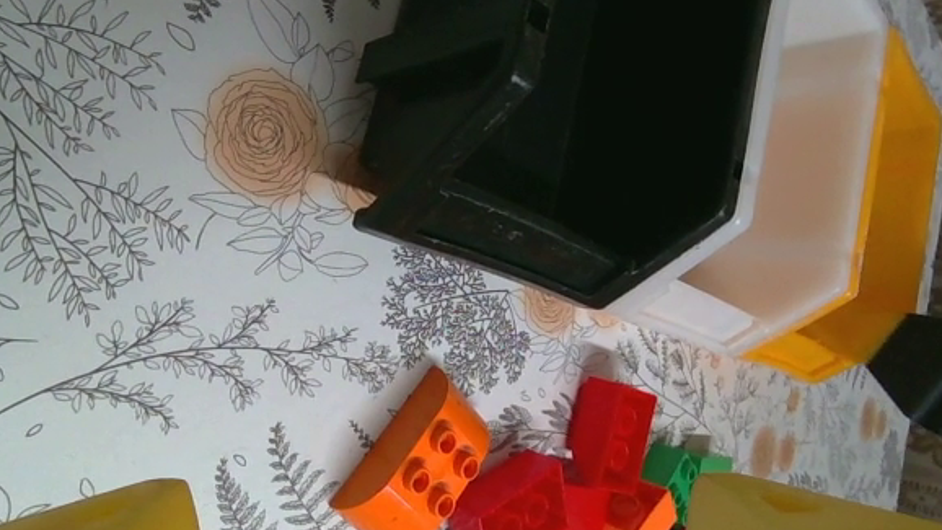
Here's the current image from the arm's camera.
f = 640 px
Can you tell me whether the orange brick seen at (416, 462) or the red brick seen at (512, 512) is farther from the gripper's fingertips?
the red brick

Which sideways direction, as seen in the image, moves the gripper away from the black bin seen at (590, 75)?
left

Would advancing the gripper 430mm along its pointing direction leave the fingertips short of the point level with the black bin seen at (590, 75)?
no

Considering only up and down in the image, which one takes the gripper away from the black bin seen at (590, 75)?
down

